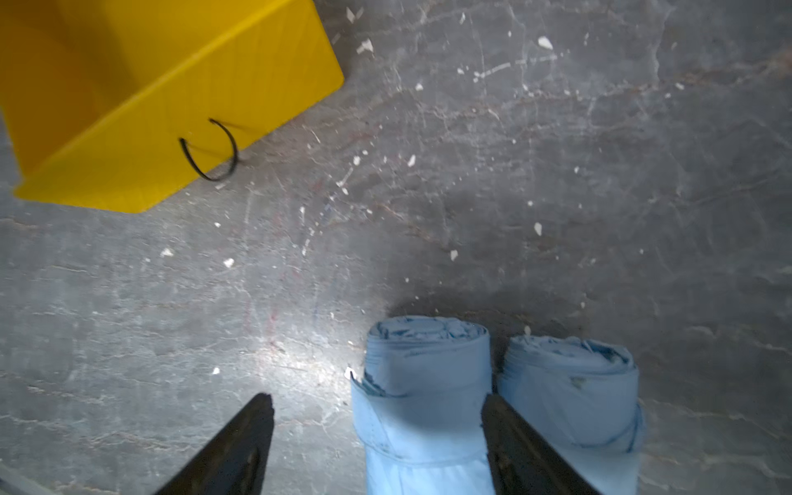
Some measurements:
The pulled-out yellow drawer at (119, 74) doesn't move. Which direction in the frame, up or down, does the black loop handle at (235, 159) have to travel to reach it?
up
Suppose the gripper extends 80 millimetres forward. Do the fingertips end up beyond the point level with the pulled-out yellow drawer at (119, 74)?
no
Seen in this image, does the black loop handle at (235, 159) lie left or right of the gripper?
left
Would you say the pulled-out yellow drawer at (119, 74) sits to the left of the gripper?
yes
